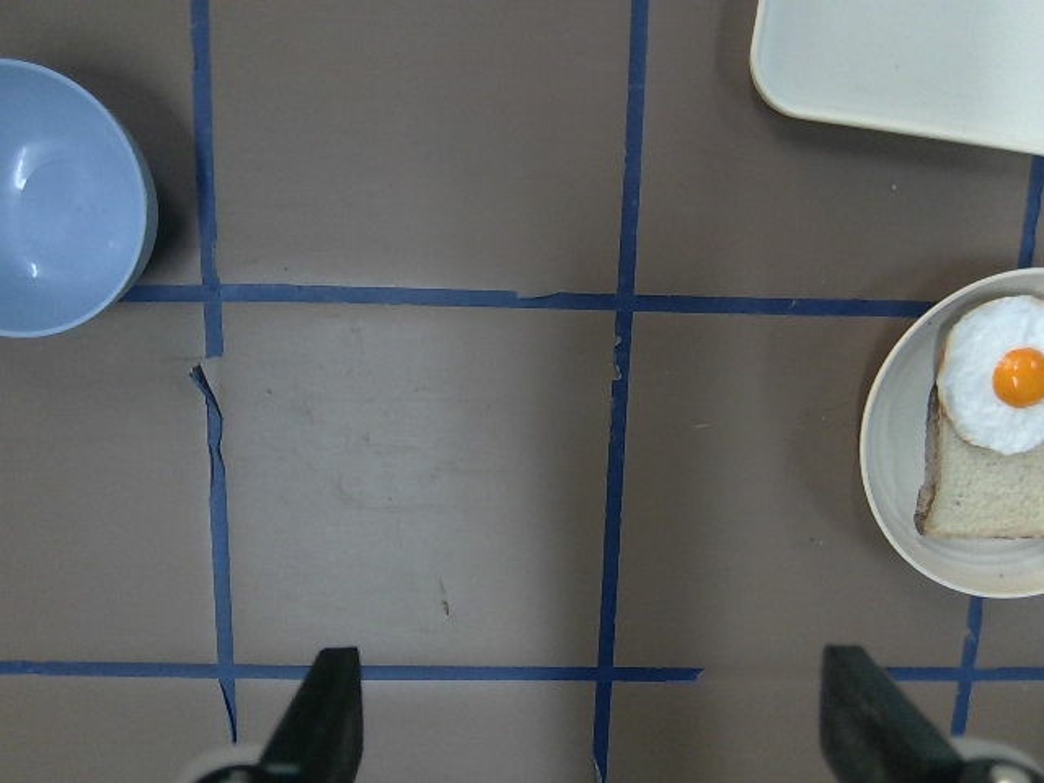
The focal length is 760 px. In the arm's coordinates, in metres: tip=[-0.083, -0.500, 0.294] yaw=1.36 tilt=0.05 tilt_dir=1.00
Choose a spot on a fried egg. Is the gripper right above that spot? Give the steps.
Fried egg: pixel (990, 374)
Where the gripper would land: (529, 425)
Offset right in the image ≈ 0.265 m
Offset up in the image ≈ 0.027 m
Image right, in the arm's axes = (cos(yaw), sin(yaw)) = (cos(1.36), sin(1.36)) = (0.209, 0.978)
Image up, in the arm's axes = (-sin(yaw), cos(yaw)) = (-0.978, 0.209)
Move = offset right × image right + offset up × image up = 0.265 × (0.209, 0.978) + 0.027 × (-0.978, 0.209) = (0.029, 0.265) m
Goal = tip + move = (-0.083, -0.500) + (0.029, 0.265) = (-0.054, -0.235) m
Distance to move = √(0.029² + 0.265²) = 0.267 m
Lined up (within 0.02 m)? 0.267 ≥ 0.02, so no
